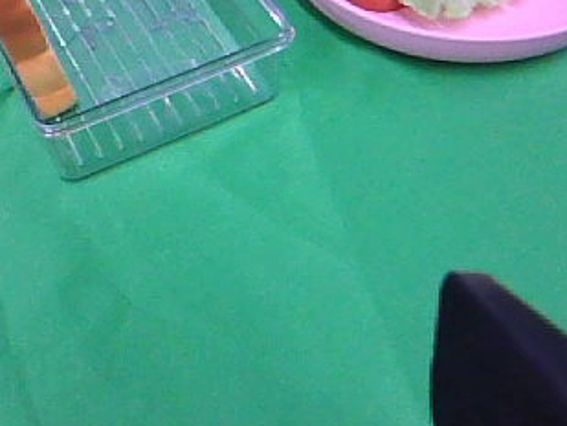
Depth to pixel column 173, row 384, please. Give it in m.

I'd say 0.383 m.

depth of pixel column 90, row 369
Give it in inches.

Estimated at 15.2 in.

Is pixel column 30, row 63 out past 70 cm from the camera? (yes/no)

no

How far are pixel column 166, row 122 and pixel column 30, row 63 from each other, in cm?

Close to 7.2 cm.

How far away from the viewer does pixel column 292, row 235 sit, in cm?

About 42.5 cm.

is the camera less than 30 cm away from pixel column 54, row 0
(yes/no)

no

